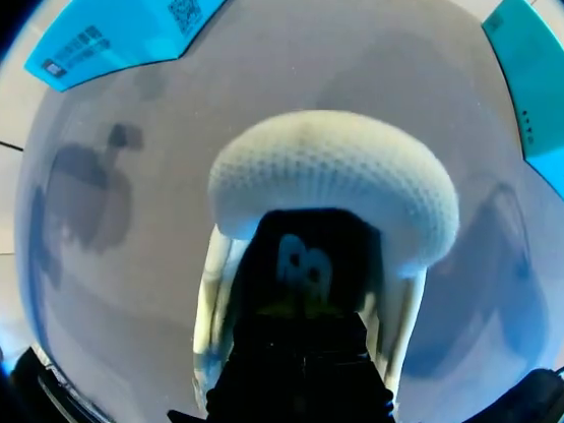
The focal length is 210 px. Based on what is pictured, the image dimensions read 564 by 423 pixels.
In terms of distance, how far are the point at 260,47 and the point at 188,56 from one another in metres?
0.075

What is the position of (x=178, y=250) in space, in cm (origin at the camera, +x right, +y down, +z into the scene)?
(-7.9, 2.9, 14.6)

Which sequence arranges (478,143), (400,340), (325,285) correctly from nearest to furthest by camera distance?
(400,340) → (325,285) → (478,143)

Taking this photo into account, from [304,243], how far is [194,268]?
9.5 centimetres

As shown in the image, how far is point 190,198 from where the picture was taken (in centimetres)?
14.8

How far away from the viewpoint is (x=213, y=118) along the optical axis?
0.150 meters

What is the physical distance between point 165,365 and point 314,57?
312 millimetres

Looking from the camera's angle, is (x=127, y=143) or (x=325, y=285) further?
(x=127, y=143)

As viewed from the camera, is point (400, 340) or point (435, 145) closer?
point (400, 340)

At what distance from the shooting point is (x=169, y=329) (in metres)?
0.144

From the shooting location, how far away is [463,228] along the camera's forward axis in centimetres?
13.0

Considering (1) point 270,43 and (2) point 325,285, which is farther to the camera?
(1) point 270,43

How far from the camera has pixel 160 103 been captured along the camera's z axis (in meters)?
0.156

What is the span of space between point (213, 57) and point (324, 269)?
0.200 metres

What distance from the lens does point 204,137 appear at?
0.491ft

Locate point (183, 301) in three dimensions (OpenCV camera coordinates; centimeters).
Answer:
(-7.8, 6.9, 14.4)

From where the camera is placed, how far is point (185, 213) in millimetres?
147

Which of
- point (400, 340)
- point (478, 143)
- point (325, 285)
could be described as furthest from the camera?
point (478, 143)

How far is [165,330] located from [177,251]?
0.076 metres

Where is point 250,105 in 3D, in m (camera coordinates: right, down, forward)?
(-0.025, -0.081, 0.148)

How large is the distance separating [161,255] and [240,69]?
0.541 ft

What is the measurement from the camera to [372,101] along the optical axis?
0.142m

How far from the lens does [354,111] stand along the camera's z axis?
0.467 ft
